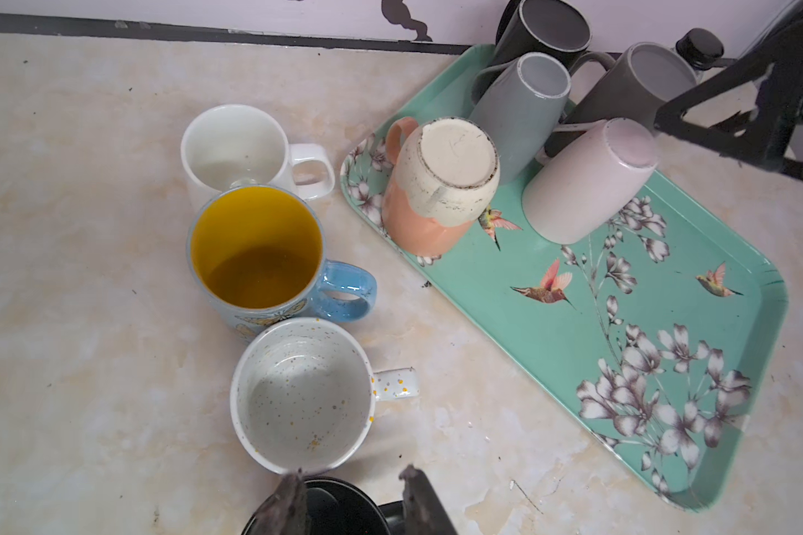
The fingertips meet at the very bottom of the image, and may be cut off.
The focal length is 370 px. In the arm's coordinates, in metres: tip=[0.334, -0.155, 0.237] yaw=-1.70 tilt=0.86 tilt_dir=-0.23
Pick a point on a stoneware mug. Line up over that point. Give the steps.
Stoneware mug: at (305, 388)
Where the gripper would land: (318, 470)
Error right in the image ≈ -0.008 m
Error up in the image ≈ 0.055 m
Image right, in the arm's axes = (cos(yaw), sin(yaw)) = (cos(-1.70), sin(-1.70)) = (-0.129, -0.992)
Image up, in the arm's axes = (-sin(yaw), cos(yaw)) = (0.992, -0.129)
Move = error right * image right + error up * image up = -0.008 * (-0.129, -0.992) + 0.055 * (0.992, -0.129) = (0.056, 0.001) m
Target = tip + move = (0.334, -0.155) + (0.056, 0.001) = (0.390, -0.154) m
Distance to move = sqrt(0.056^2 + 0.001^2) = 0.056 m
Lined up before moving (within 0.02 m)? 0.056 >= 0.02, so no
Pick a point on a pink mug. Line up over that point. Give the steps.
Pink mug: at (445, 159)
Where the gripper would land: (318, 470)
Error right in the image ≈ 0.095 m
Error up in the image ≈ 0.212 m
Image right, in the arm's axes = (cos(yaw), sin(yaw)) = (cos(-1.70), sin(-1.70)) = (-0.129, -0.992)
Image up, in the arm's axes = (-sin(yaw), cos(yaw)) = (0.992, -0.129)
Move = error right * image right + error up * image up = 0.095 * (-0.129, -0.992) + 0.212 * (0.992, -0.129) = (0.198, -0.122) m
Target = tip + move = (0.334, -0.155) + (0.198, -0.122) = (0.532, -0.277) m
Distance to move = sqrt(0.198^2 + (-0.122)^2) = 0.233 m
Lined up before moving (within 0.02 m)? 0.233 >= 0.02, so no
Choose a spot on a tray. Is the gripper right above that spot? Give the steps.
Tray: at (652, 346)
Where the gripper would land: (318, 470)
Error right in the image ≈ 0.342 m
Error up in the image ≈ 0.100 m
Image right, in the arm's axes = (cos(yaw), sin(yaw)) = (cos(-1.70), sin(-1.70)) = (-0.129, -0.992)
Image up, in the arm's axes = (-sin(yaw), cos(yaw)) = (0.992, -0.129)
Move = error right * image right + error up * image up = 0.342 * (-0.129, -0.992) + 0.100 * (0.992, -0.129) = (0.055, -0.352) m
Target = tip + move = (0.334, -0.155) + (0.055, -0.352) = (0.389, -0.507) m
Distance to move = sqrt(0.055^2 + (-0.352)^2) = 0.356 m
Lined up (within 0.02 m)? 0.356 >= 0.02, so no
